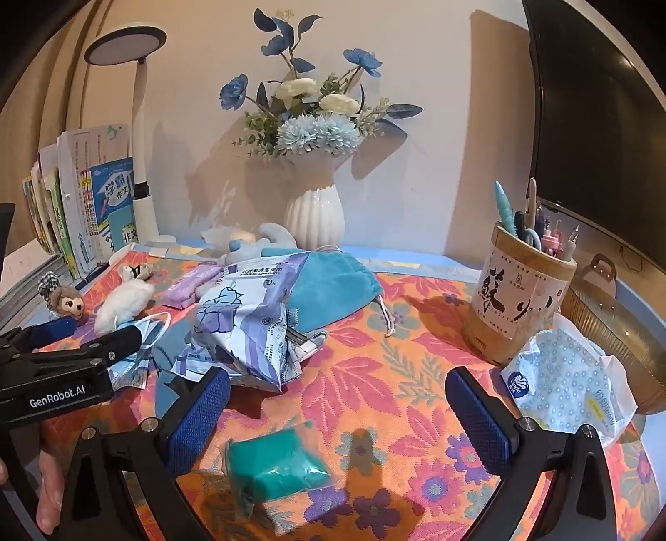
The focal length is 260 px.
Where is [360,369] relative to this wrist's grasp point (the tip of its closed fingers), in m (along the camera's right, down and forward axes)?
(0.020, 0.027, 0.082)

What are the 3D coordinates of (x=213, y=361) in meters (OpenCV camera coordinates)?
(-0.081, 0.043, 0.151)

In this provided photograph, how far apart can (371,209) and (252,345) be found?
0.363m

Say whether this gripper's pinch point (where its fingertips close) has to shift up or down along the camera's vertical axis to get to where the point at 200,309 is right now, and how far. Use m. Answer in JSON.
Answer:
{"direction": "up", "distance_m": 0.027}

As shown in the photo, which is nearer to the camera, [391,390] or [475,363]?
[391,390]

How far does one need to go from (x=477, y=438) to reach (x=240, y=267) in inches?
7.96

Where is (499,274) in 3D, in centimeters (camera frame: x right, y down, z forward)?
(14.4, -1.8, 19.5)

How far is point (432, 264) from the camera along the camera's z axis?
42.7 cm

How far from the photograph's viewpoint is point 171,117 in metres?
0.349

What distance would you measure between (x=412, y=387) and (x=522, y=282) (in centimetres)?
12.9

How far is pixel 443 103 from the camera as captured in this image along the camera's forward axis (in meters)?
0.321

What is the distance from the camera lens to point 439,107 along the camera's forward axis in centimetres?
32.7

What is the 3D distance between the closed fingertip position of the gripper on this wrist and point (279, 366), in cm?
5.4

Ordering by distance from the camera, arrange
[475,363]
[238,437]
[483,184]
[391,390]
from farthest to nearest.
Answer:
1. [483,184]
2. [475,363]
3. [391,390]
4. [238,437]

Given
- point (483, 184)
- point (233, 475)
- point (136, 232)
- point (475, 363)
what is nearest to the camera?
point (233, 475)

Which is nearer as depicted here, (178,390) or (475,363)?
(178,390)

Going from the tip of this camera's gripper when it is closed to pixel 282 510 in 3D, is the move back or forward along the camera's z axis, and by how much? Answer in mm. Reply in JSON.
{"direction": "back", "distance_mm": 23}

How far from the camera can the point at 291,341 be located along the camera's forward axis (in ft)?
0.626

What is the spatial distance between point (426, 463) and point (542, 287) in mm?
166

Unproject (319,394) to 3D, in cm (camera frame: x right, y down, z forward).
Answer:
(-1.3, 7.6, 18.5)

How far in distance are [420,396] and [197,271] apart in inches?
11.47

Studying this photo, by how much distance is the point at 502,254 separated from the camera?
0.618ft

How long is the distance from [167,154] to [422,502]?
0.649m

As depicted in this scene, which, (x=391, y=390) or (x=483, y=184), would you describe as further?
(x=483, y=184)

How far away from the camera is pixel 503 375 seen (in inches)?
7.52

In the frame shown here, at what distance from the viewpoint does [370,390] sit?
0.632 feet

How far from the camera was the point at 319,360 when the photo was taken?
8.53 inches
